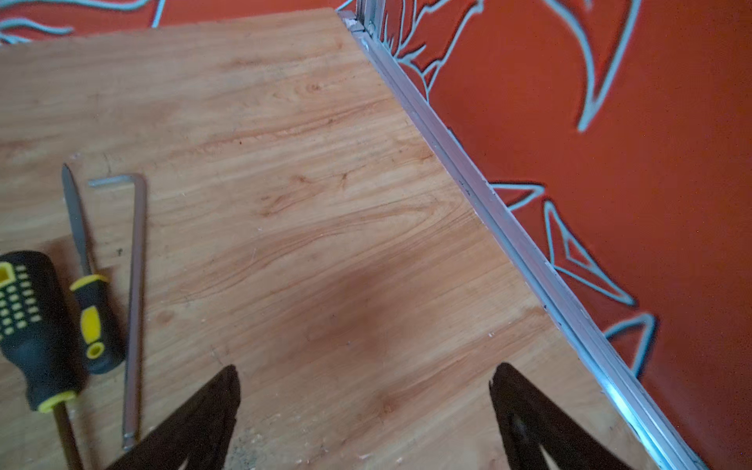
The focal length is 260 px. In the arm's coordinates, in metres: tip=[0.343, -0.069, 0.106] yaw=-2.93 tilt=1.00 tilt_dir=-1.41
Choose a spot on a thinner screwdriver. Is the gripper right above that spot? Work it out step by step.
Thinner screwdriver: at (91, 317)
Going straight down, the gripper lands at: (352, 385)
Gap right in the image: about -0.160 m
Gap up in the image: about 0.032 m
Image right, in the arm's axes = (cos(yaw), sin(yaw)) = (cos(-2.93), sin(-2.93)) = (-0.978, -0.210)
Image up, in the arm's axes = (-sin(yaw), cos(yaw)) = (0.210, -0.978)
Move = gap right * image right + gap up * image up = -0.160 * (-0.978, -0.210) + 0.032 * (0.210, -0.978) = (0.163, 0.002) m
Target = tip + move = (0.343, -0.069) + (0.163, 0.002) = (0.506, -0.067) m
Length of the move = sqrt(0.163^2 + 0.002^2) = 0.163 m
Lined up (within 0.02 m)? 0.163 >= 0.02, so no
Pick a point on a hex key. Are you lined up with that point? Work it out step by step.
Hex key: at (136, 285)
Going straight down, the gripper lands at: (352, 385)
Gap right in the image: about -0.151 m
Gap up in the image: about 0.056 m
Image right, in the arm's axes = (cos(yaw), sin(yaw)) = (cos(-2.93), sin(-2.93)) = (-0.978, -0.210)
Image up, in the arm's axes = (-sin(yaw), cos(yaw)) = (0.210, -0.978)
Move = gap right * image right + gap up * image up = -0.151 * (-0.978, -0.210) + 0.056 * (0.210, -0.978) = (0.159, -0.023) m
Target = tip + move = (0.343, -0.069) + (0.159, -0.023) = (0.502, -0.092) m
Length of the move = sqrt(0.159^2 + (-0.023)^2) = 0.161 m
Lined up (within 0.02 m)? 0.161 >= 0.02, so no
